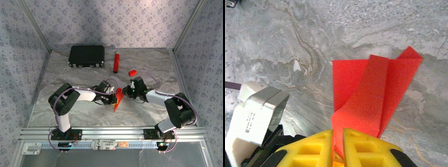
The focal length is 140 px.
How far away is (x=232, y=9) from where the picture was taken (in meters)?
0.466

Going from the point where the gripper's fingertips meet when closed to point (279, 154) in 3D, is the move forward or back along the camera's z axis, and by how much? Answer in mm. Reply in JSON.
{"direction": "back", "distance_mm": 32}

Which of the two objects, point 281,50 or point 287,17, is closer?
point 287,17

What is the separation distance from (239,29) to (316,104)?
0.423m

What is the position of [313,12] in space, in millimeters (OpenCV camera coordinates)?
(-30, -89, 168)

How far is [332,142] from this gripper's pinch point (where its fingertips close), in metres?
0.018

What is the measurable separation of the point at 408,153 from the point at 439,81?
6.0 cm

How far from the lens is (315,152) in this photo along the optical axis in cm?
7.2

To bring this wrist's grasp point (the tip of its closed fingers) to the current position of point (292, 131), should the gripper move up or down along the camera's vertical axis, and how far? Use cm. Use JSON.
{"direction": "down", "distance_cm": 5.2}

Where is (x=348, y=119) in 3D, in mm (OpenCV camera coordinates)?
(11, 36, 136)

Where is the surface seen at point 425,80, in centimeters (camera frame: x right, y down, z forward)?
(6.1, -0.2, 9.3)

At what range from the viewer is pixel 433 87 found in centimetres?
9.0

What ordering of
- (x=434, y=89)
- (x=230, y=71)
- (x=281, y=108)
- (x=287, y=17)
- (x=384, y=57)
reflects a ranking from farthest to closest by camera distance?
(x=230, y=71) > (x=287, y=17) > (x=281, y=108) > (x=384, y=57) > (x=434, y=89)

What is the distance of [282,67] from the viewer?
0.793 ft

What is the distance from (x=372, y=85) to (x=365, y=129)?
4.3cm

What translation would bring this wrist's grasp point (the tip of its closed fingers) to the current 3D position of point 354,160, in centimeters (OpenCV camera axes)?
(0.6, -0.4, -3.7)

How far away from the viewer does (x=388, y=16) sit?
0.105 metres

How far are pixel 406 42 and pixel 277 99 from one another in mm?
115

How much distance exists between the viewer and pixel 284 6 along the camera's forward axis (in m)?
0.217

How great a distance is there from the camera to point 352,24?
130 mm

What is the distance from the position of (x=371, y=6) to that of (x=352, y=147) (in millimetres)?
110

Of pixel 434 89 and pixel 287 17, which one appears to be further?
pixel 287 17

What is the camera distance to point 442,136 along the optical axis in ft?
0.294

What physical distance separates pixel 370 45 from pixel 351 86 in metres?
0.041

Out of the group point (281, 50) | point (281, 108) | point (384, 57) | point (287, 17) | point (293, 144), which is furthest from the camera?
point (281, 50)

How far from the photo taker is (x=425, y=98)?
9.4 centimetres

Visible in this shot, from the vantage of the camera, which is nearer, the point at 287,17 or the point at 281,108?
the point at 281,108
